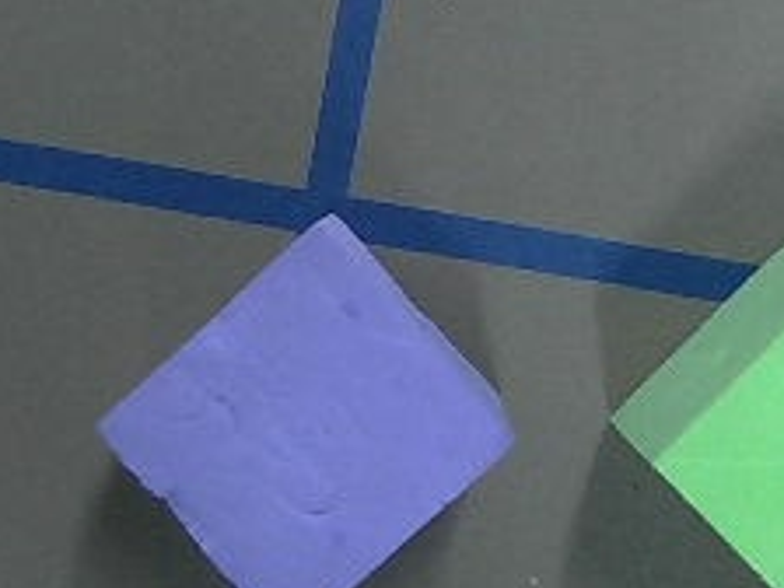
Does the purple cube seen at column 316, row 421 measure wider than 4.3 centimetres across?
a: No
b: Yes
b
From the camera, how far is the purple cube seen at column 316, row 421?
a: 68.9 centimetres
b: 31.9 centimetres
b
